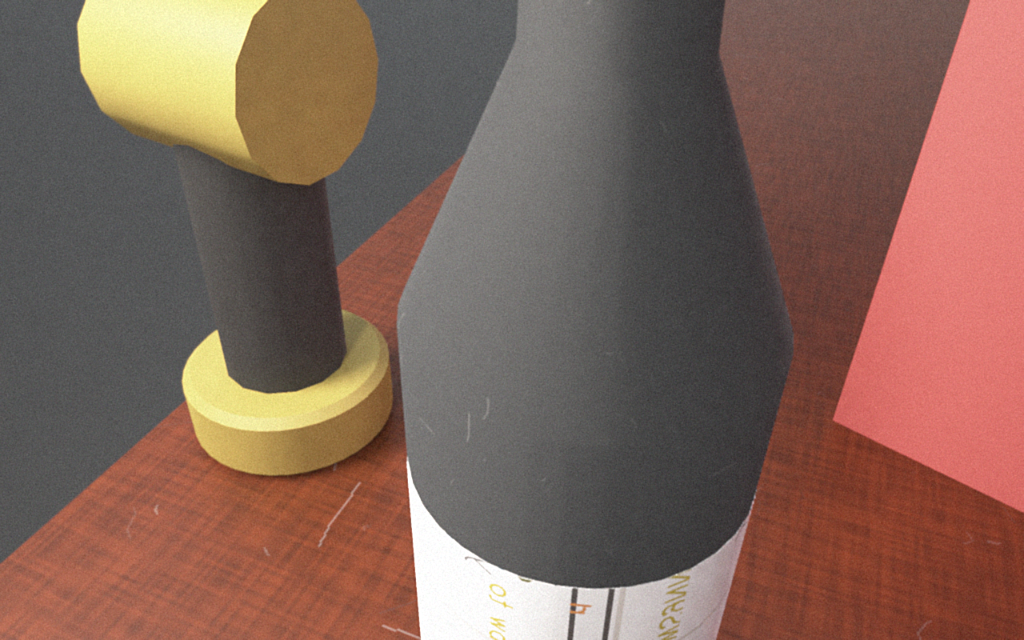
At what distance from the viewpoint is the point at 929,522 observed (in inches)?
14.07

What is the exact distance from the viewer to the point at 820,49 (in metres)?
0.915

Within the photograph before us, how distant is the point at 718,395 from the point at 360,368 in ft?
0.895

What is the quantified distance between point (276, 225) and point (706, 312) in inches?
9.16

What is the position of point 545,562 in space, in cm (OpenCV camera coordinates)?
(0.6, 4.3, 14.6)

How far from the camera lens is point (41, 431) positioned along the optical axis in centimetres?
157.6

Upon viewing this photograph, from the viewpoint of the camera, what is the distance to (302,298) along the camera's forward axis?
345 millimetres

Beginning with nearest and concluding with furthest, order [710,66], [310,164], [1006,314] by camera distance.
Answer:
[710,66] < [310,164] < [1006,314]

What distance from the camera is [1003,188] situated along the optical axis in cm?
31.2

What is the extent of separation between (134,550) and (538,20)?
305 millimetres

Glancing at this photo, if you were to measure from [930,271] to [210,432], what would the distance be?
1.051ft

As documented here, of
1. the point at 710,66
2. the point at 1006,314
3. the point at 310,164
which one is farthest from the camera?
the point at 1006,314

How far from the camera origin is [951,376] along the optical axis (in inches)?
14.11

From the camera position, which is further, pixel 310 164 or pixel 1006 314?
pixel 1006 314

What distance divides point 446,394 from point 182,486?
0.275 meters

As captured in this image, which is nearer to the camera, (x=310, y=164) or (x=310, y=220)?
(x=310, y=164)

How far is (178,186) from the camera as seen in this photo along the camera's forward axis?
2439 millimetres

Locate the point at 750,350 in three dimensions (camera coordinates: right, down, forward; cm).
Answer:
(3.9, 0.5, 13.4)

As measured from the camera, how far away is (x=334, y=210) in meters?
2.332

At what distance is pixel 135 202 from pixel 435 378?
2484mm

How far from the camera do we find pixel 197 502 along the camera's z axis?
359mm

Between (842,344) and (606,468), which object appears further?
(842,344)

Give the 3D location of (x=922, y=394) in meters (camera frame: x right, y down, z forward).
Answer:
(0.187, 0.034, 0.371)
